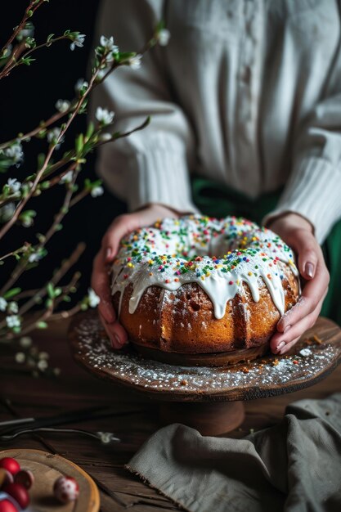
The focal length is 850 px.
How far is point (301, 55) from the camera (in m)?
1.369
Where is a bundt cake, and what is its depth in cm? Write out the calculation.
Location: (203, 289)
Edges: (113, 295), (298, 284)
Apparent size = √((298 - 113)² + (295 - 284)²) = 185 px
Actual size ≈ 23.5 cm
Depth = focal length · actual size / apparent size = 850 · 23.5 / 185 = 108.0 cm
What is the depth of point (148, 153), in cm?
143.3
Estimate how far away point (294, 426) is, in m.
1.039
